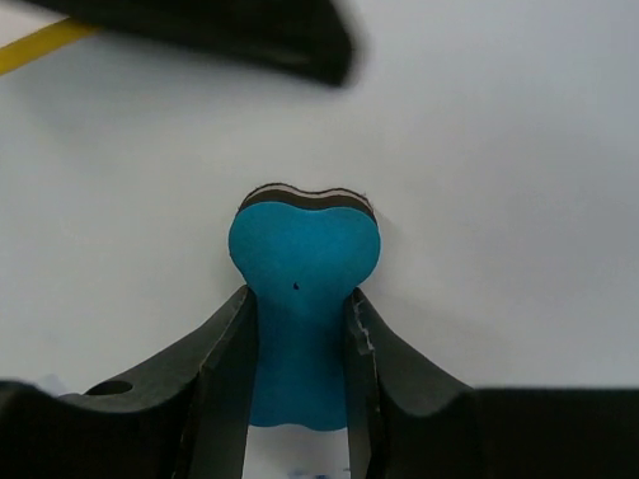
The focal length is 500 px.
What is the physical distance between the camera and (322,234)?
125 millimetres

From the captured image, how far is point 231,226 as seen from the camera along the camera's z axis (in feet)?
0.413

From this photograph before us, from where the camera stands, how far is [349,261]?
12.8 centimetres

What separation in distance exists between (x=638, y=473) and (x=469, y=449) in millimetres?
10

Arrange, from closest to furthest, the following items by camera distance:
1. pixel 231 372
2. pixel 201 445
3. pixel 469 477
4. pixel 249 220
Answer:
pixel 469 477 → pixel 201 445 → pixel 231 372 → pixel 249 220

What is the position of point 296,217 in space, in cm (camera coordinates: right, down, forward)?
(-0.6, -0.5, 12.4)

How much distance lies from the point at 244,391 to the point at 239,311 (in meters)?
0.019

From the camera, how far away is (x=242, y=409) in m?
0.109

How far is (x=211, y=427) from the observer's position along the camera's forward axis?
7.8cm

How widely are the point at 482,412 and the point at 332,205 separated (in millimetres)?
96

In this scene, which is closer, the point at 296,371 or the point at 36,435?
the point at 36,435

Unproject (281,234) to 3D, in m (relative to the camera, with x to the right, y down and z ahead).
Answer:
(-0.010, -0.001, 0.125)

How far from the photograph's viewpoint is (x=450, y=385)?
0.254ft

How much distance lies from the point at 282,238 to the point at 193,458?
0.216ft

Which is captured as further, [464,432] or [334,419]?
[334,419]

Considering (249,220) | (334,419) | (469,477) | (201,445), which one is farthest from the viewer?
(334,419)

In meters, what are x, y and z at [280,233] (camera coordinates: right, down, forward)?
(-0.010, -0.002, 0.125)

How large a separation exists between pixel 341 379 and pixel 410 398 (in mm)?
75

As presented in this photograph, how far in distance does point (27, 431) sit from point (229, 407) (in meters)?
0.062

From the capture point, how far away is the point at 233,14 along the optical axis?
11.9 centimetres

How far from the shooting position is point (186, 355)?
0.304 feet

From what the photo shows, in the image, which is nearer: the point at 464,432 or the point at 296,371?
the point at 464,432

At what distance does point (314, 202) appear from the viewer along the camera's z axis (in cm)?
12.9
